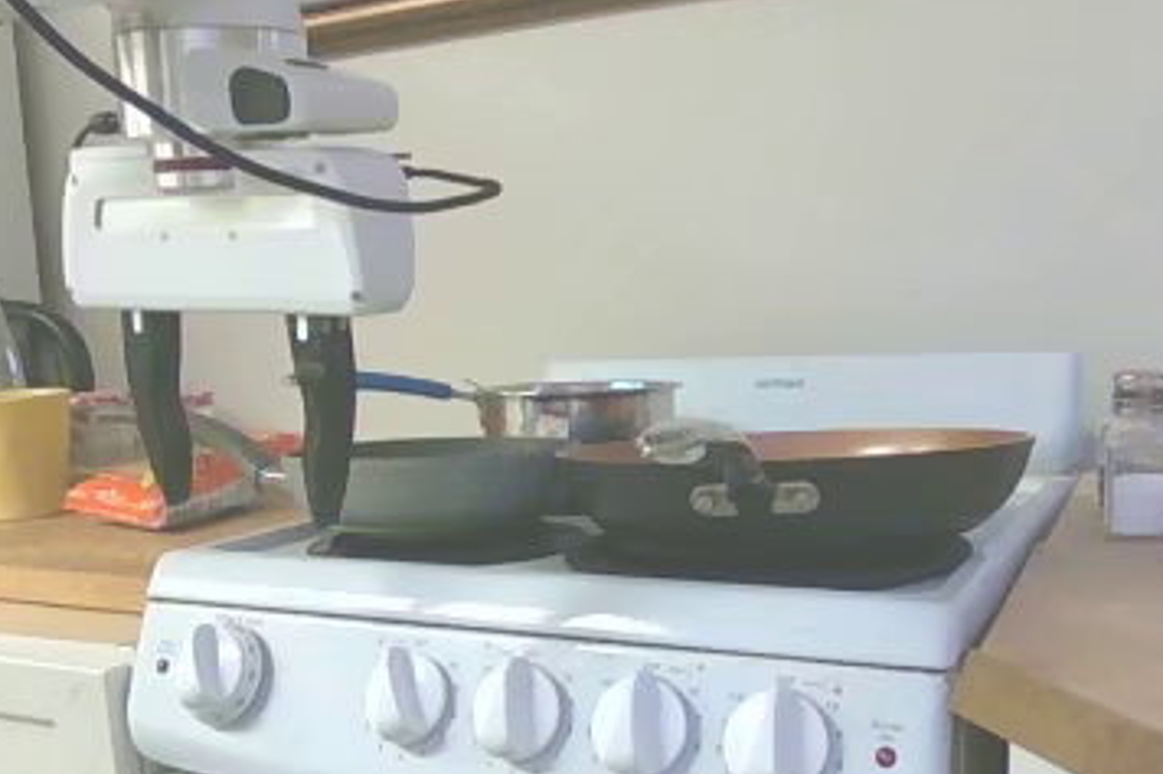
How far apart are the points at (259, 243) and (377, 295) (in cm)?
6.5
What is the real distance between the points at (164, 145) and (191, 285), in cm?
6.4
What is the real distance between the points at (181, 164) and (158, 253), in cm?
5.3
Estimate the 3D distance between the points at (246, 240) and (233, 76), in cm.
7.2
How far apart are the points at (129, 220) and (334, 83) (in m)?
0.141
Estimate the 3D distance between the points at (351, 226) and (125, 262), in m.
0.147
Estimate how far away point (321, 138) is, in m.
0.547
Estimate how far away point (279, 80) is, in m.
0.541
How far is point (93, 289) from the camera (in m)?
0.642
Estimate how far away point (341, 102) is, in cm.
54.7
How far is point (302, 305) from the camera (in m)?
0.572
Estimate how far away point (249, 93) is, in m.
0.547
